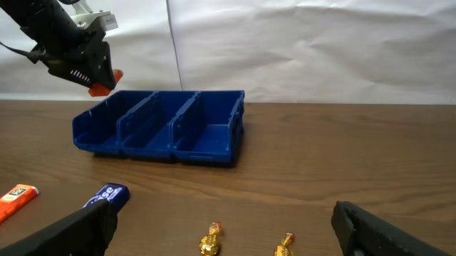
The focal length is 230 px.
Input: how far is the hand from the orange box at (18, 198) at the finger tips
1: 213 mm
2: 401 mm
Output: 2
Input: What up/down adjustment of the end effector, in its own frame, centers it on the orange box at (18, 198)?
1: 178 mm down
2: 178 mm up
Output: 1
